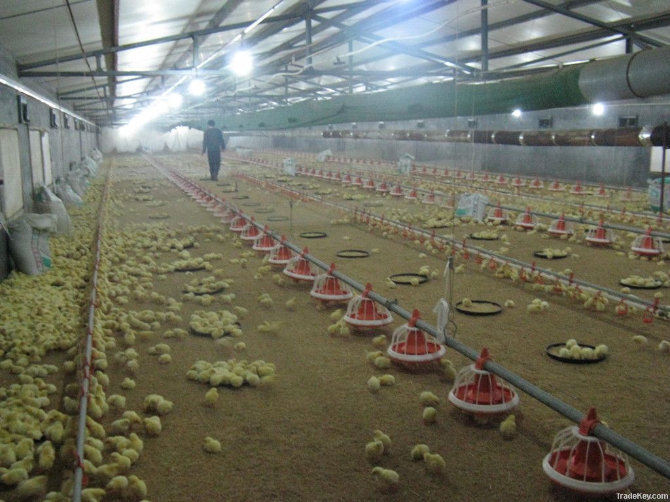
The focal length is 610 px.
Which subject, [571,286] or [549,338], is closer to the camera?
[549,338]

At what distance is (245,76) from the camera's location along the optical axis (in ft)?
57.5

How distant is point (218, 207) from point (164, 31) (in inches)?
136

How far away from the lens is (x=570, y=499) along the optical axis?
2564mm

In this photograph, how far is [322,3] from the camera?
10758mm

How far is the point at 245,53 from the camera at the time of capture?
13.2 m

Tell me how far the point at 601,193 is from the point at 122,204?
11079 mm

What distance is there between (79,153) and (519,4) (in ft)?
60.6

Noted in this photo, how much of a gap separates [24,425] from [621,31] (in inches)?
397

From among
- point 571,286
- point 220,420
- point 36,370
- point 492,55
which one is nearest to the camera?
point 220,420

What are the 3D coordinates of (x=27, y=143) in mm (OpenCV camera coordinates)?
(-5137, -1796, 10258)

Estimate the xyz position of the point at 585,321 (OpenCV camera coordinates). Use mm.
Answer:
(2036, 577, 5000)

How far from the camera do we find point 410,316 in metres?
4.27

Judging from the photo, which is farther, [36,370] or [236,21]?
[236,21]

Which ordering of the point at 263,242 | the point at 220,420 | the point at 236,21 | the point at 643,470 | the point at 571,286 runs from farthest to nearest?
1. the point at 236,21
2. the point at 263,242
3. the point at 571,286
4. the point at 220,420
5. the point at 643,470

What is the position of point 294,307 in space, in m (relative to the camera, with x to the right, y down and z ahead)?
(-0.36, 0.50, 5.44)

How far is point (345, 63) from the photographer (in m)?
15.1

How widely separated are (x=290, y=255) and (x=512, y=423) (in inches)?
173

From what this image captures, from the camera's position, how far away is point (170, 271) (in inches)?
273

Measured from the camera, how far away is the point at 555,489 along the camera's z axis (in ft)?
8.62

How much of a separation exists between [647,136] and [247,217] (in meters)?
6.90

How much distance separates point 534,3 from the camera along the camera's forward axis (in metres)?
9.31

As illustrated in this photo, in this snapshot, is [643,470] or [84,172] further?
[84,172]
